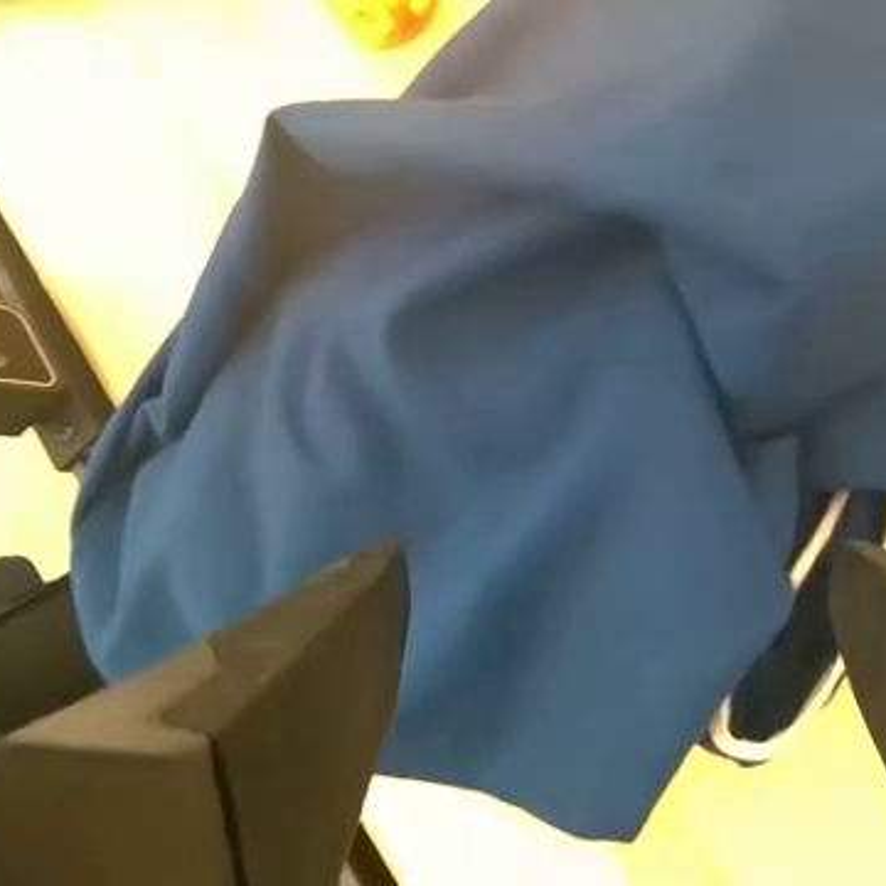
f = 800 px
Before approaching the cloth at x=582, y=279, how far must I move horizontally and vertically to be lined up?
left: 5 millimeters, up: 34 millimeters

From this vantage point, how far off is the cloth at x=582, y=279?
roughly 140 millimeters

